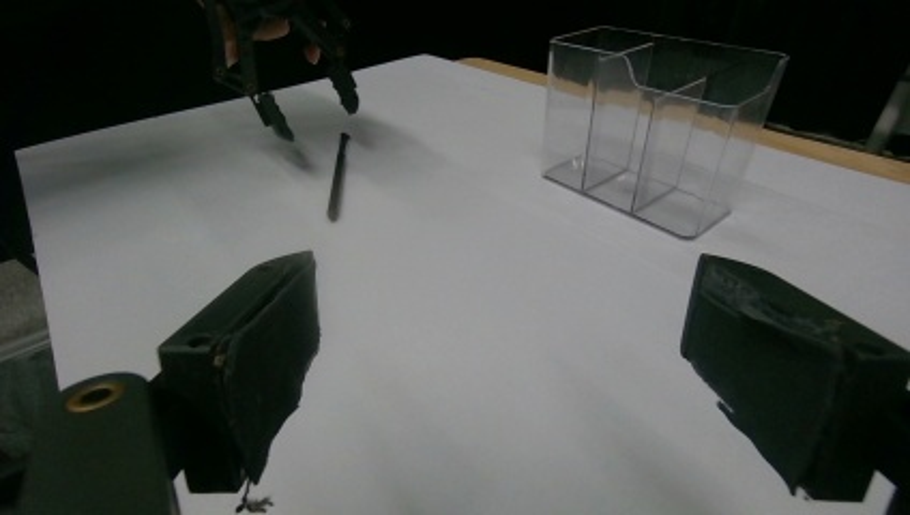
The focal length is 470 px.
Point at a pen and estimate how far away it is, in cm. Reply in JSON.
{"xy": [346, 136], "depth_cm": 43.9}
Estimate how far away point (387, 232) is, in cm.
31.3
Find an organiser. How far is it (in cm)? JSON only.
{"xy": [657, 99], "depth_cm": 26.5}
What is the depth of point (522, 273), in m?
0.272
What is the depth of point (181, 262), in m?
0.296
